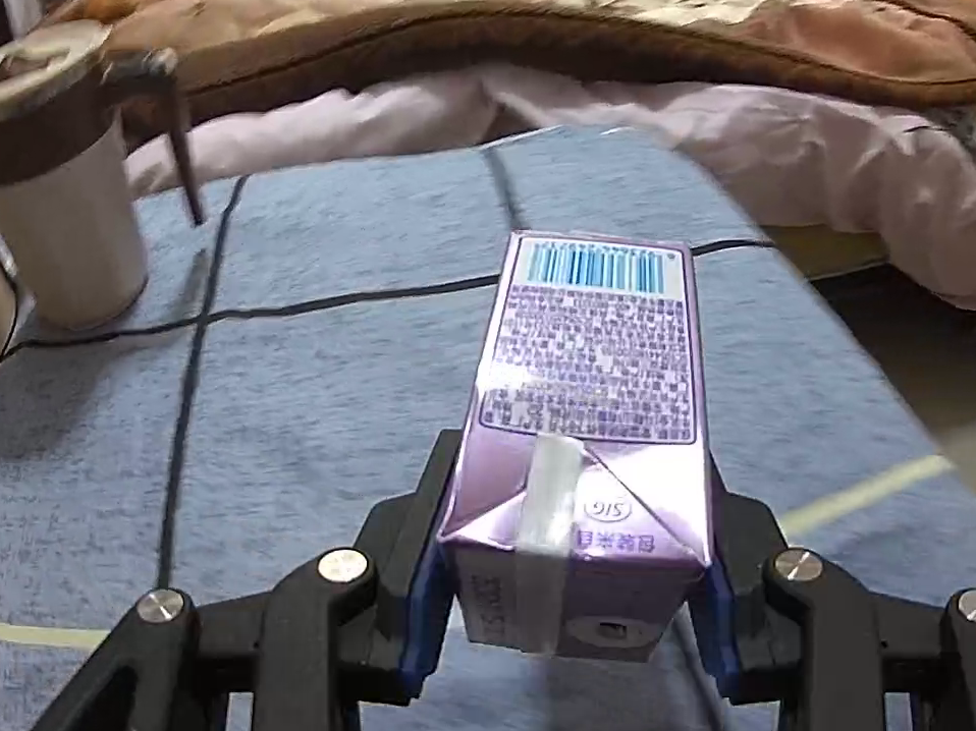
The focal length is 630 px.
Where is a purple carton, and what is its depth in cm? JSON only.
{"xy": [578, 509], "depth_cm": 8.0}
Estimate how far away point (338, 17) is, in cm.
53.7
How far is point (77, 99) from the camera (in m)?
0.197
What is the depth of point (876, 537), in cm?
19.2
